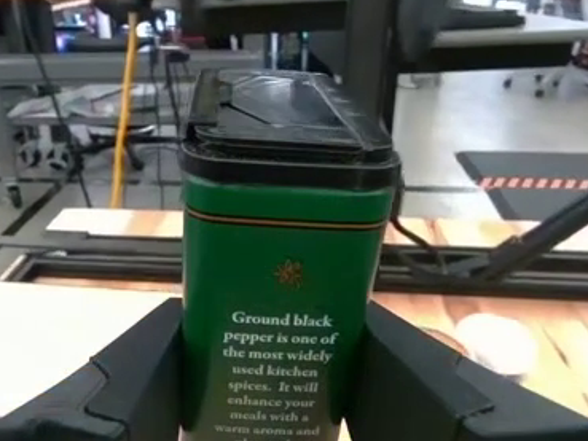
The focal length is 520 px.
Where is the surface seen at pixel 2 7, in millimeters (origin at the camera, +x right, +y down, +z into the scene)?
(-1348, -994, 2219)

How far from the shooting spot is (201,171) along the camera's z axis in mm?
71

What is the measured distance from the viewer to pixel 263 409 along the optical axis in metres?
0.09

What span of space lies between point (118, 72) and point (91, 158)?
104.5 centimetres

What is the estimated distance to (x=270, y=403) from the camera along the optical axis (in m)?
0.09

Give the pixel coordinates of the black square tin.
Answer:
(281, 253)

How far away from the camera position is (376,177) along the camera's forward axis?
0.239ft

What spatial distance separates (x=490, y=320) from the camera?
14.17 inches

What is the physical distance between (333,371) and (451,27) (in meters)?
0.99

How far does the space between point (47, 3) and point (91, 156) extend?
91.5 centimetres

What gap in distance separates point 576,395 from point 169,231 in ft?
1.56

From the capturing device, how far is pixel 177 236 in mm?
668

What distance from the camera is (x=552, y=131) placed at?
343.8cm

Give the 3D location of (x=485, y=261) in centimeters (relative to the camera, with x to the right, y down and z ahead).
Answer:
(19.8, 4.4, 57.9)

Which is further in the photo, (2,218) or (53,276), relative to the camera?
(2,218)

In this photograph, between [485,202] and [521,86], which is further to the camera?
[521,86]

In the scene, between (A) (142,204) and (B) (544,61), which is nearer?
(B) (544,61)

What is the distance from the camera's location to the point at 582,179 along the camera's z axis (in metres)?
2.72
